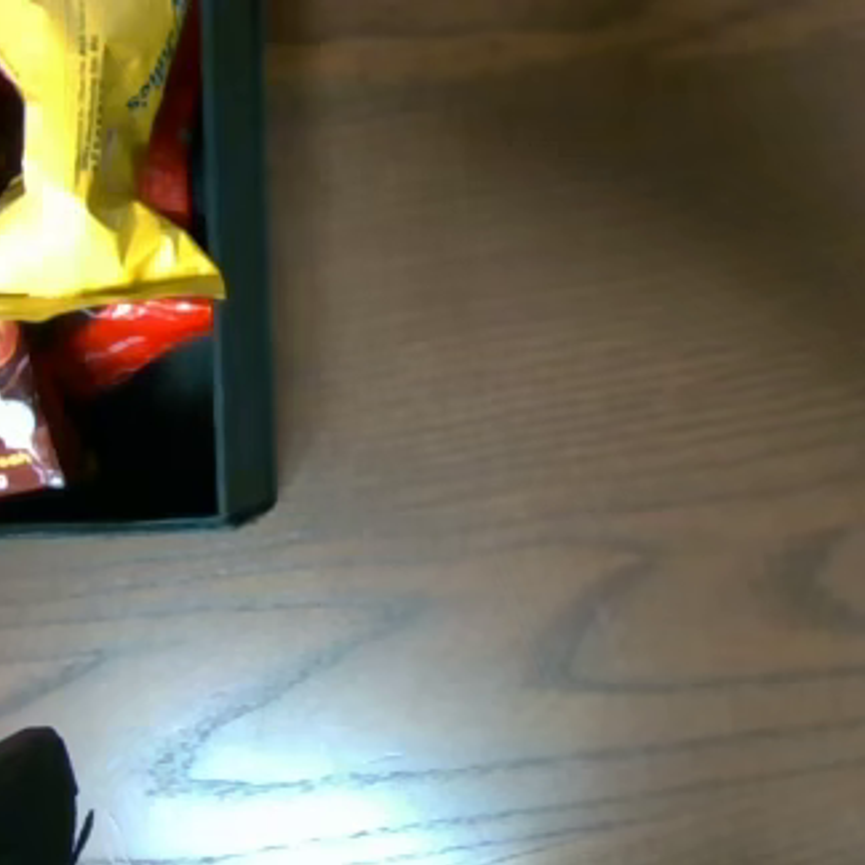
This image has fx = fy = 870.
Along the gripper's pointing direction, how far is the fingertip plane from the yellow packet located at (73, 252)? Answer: 13.0 cm
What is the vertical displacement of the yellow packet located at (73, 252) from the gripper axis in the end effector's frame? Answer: up 3.6 cm
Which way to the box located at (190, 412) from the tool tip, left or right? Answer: left
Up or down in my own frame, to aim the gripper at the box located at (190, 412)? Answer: down
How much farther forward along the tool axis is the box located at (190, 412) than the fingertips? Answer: 20.8 cm
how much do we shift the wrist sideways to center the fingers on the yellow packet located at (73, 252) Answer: left 9.5 cm
